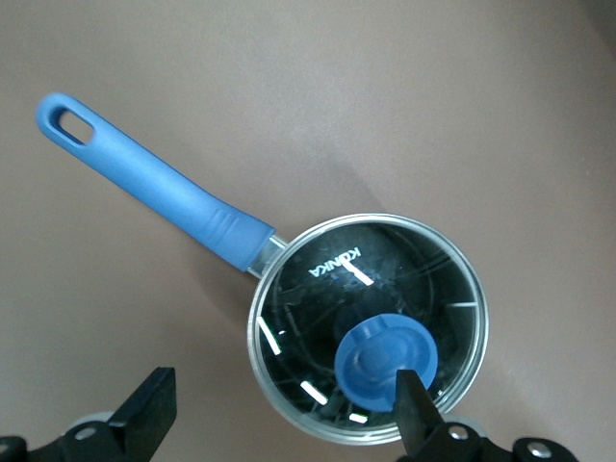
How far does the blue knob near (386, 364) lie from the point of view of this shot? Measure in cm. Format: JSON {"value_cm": 22.1}
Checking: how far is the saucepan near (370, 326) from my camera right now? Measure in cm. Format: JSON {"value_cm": 21.7}
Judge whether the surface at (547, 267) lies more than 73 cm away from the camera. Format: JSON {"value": false}
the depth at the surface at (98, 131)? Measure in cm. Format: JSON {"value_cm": 22.7}
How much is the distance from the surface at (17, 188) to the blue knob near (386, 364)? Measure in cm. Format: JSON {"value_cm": 34.1}
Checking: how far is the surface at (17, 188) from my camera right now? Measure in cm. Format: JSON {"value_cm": 32.5}
